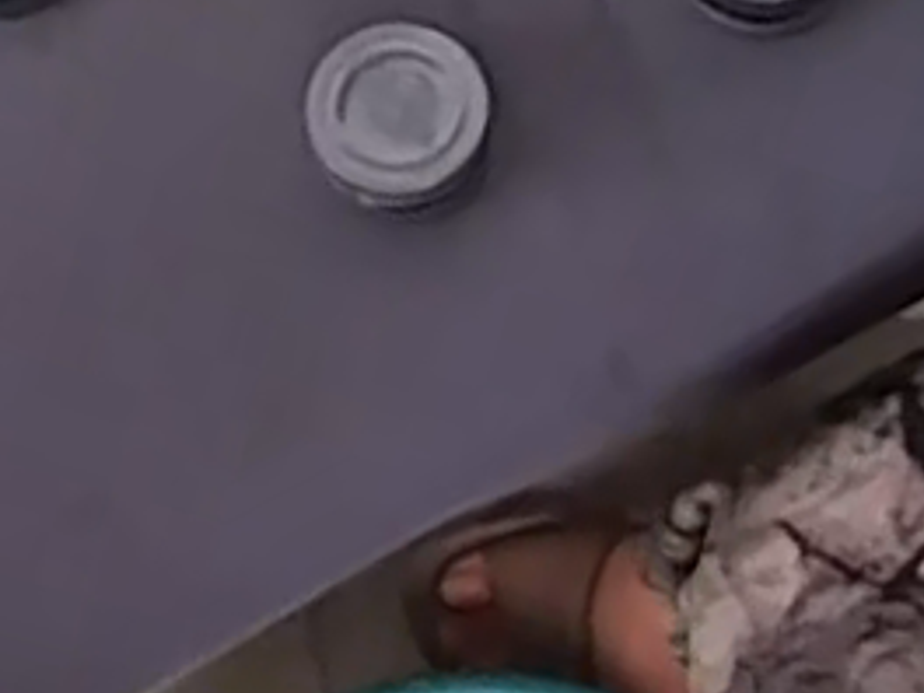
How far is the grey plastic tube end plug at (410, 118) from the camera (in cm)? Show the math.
Edges: (400, 21), (400, 214)
True span ~ 3.6 cm
Span in pixels = 214 - 21 = 193 px
Focal length ~ 1990 px
Distance from the camera = focal length * true span / span in pixels = 1990 * 3.6 / 193 = 37.1 cm
